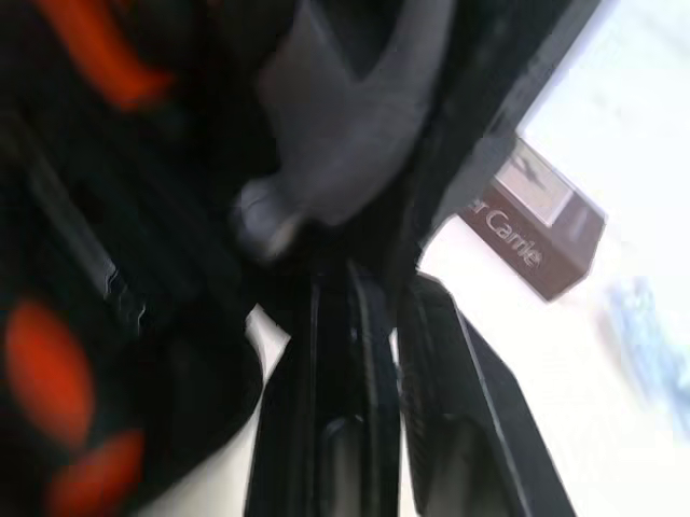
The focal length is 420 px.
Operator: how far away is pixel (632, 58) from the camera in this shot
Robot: 45.4 centimeters
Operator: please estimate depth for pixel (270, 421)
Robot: 6.0 centimeters
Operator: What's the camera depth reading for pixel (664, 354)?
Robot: 30.7 centimeters
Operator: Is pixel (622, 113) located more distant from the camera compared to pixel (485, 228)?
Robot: yes
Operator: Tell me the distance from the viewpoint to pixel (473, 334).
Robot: 7.0 centimeters
